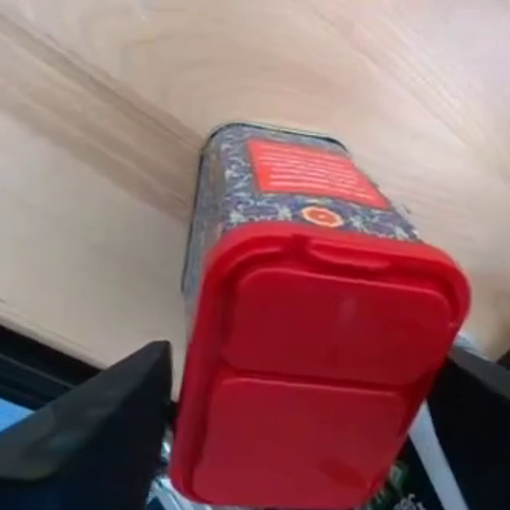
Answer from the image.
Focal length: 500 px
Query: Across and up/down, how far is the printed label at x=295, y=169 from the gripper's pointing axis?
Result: 0.2 cm to the left; 3.8 cm up
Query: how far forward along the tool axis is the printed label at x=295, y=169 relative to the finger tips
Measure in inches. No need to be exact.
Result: 1 inch
